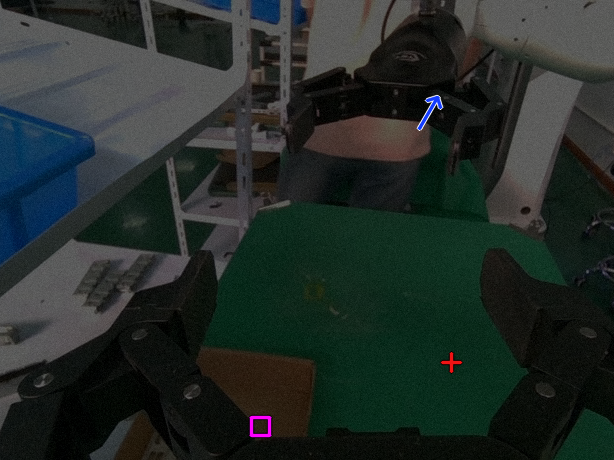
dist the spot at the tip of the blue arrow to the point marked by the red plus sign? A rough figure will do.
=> They're about 415 mm apart.
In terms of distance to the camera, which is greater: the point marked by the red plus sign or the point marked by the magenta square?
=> That's the point marked by the red plus sign.
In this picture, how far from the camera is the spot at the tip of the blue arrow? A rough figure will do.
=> Looks like 287 mm.
